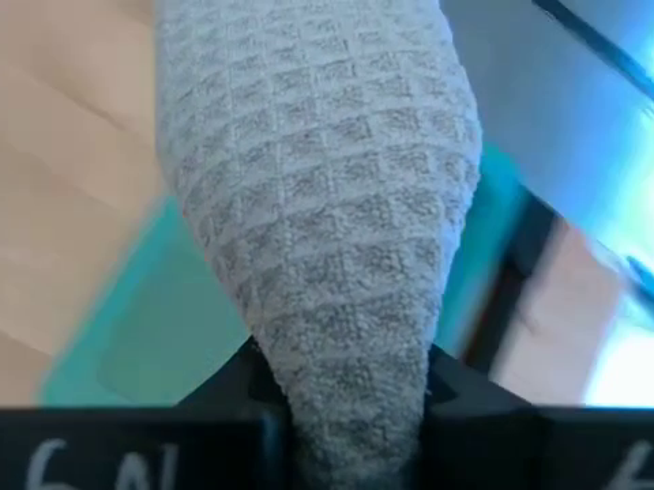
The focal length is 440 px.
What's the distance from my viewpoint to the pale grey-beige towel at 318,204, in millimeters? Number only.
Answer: 70
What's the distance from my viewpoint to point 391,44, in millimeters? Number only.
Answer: 79
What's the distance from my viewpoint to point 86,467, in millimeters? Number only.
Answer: 34
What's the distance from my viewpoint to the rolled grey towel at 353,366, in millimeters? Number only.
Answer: 65
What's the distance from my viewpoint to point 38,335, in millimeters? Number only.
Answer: 258
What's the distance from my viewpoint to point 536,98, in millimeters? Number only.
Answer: 417
